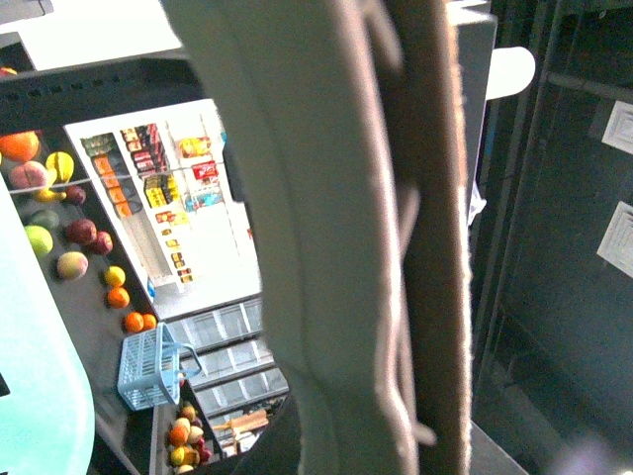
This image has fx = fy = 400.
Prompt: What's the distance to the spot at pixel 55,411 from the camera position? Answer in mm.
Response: 200 mm

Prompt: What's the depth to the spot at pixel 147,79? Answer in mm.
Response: 524 mm

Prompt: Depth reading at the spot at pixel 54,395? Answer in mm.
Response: 200 mm

